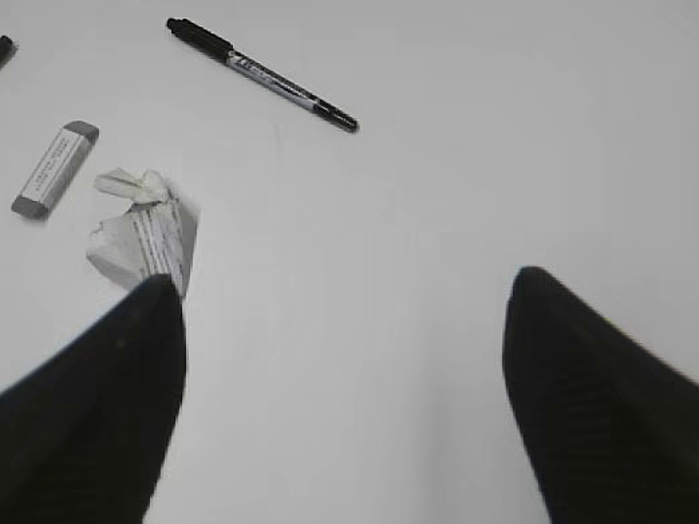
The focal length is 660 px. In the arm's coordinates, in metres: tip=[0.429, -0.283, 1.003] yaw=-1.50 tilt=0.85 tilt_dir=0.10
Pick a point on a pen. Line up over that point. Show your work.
Pen: pixel (194, 35)
Spot straight below the gripper: (358, 420)
Offset right in the image ≈ -0.097 m
Offset up in the image ≈ 0.227 m
Image right, in the arm's axes = (cos(yaw), sin(yaw)) = (cos(-1.50), sin(-1.50)) = (0.071, -0.997)
Image up, in the arm's axes = (-sin(yaw), cos(yaw)) = (0.997, 0.071)
Move = offset right × image right + offset up × image up = -0.097 × (0.071, -0.997) + 0.227 × (0.997, 0.071) = (0.219, 0.113) m
Goal = tip + move = (0.429, -0.283) + (0.219, 0.113) = (0.648, -0.170) m
Length of the move = √(0.219² + 0.113²) = 0.246 m
Already lined up (within 0.02 m)? 0.246 ≥ 0.02, so no
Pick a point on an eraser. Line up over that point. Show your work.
Eraser: pixel (75, 140)
Spot straight below the gripper: (358, 420)
Offset right in the image ≈ -0.157 m
Offset up in the image ≈ 0.152 m
Image right, in the arm's axes = (cos(yaw), sin(yaw)) = (cos(-1.50), sin(-1.50)) = (0.071, -0.997)
Image up, in the arm's axes = (-sin(yaw), cos(yaw)) = (0.997, 0.071)
Move = offset right × image right + offset up × image up = -0.157 × (0.071, -0.997) + 0.152 × (0.997, 0.071) = (0.140, 0.167) m
Goal = tip + move = (0.429, -0.283) + (0.140, 0.167) = (0.569, -0.116) m
Length of the move = √(0.140² + 0.167²) = 0.218 m
Already lined up (within 0.02 m)? 0.218 ≥ 0.02, so no
